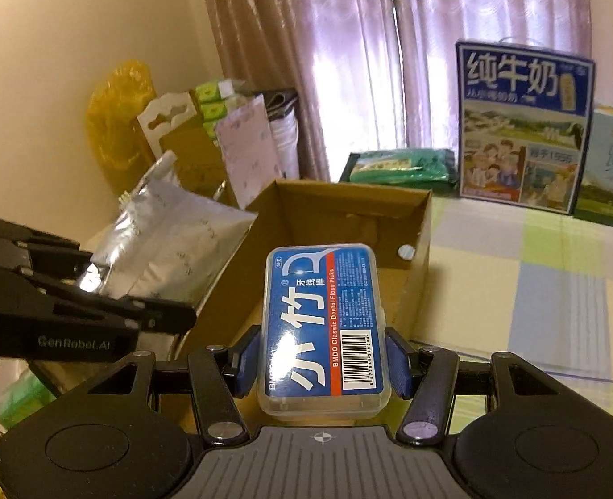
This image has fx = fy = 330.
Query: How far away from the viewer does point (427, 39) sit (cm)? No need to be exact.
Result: It's roughly 115 cm from the lens.
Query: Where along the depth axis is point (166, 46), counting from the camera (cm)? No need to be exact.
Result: It's about 145 cm away.
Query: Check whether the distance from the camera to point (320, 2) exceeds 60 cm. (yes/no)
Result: yes
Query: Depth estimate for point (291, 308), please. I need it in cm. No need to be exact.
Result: It's 14 cm away.
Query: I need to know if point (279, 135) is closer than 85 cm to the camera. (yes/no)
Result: no
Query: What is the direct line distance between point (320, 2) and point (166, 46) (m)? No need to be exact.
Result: Close to 0.85 m.
